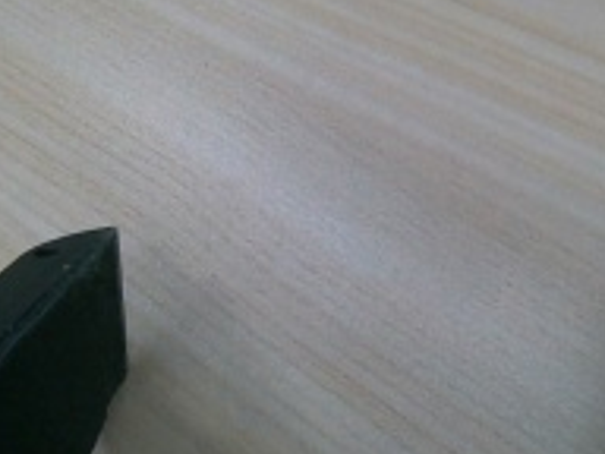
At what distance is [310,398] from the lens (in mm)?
101

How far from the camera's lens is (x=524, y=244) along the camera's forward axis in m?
0.111

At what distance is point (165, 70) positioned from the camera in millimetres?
131

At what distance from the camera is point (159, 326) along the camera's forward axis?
0.107 meters

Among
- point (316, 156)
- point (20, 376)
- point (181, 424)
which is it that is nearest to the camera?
point (20, 376)

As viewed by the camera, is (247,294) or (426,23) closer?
(247,294)

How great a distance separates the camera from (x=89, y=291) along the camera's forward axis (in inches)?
3.09

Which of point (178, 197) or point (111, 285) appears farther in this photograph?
point (178, 197)

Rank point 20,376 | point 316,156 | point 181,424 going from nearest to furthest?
point 20,376 → point 181,424 → point 316,156

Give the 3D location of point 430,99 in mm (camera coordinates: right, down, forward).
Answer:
(24, -24, 126)

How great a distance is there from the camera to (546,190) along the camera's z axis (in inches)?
4.55

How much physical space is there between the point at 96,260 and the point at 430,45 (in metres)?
0.081

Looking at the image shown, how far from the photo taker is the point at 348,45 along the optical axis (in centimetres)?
13.3

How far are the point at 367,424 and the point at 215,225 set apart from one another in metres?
0.041

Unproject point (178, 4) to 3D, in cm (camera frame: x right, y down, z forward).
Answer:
(-2.5, -4.5, 13.9)

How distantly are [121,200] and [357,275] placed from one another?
4.2 cm

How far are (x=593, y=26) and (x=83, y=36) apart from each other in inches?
3.98

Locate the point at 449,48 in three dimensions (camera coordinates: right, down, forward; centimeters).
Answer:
(2.9, -3.5, 13.1)

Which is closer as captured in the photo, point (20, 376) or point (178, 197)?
point (20, 376)

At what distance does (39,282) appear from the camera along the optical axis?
7.3 cm

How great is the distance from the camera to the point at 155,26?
0.137m

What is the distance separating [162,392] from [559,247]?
6.7 cm
